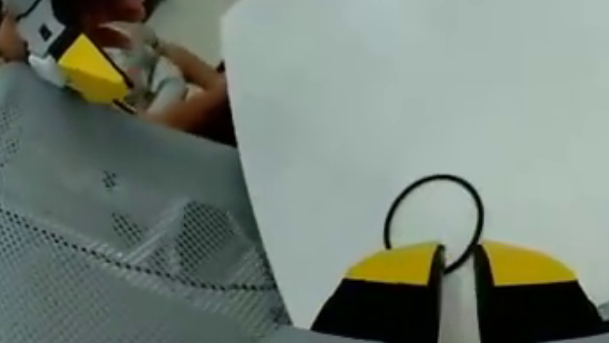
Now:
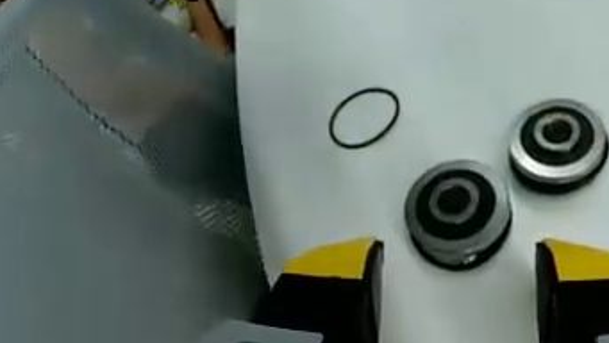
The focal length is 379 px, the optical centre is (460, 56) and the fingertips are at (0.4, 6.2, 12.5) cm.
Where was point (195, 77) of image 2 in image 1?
[196, 181]
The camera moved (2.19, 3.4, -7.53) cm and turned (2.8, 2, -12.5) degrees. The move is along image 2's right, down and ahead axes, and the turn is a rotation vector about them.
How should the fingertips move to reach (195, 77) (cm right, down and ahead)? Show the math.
Match in image 1: (196, 181)
Lens distortion: too large to triangulate
Depth ≈ 24.9 cm
Right of the camera ≈ -21.2 cm
Down from the camera ≈ 1.7 cm
Offset = (right, down, depth) - fingertips = (-21.2, 1.7, 24.9) - (0.4, 6.2, 12.5) = (-21.6, -4.5, 12.4) cm
Would closing now pinch that exact spot? no
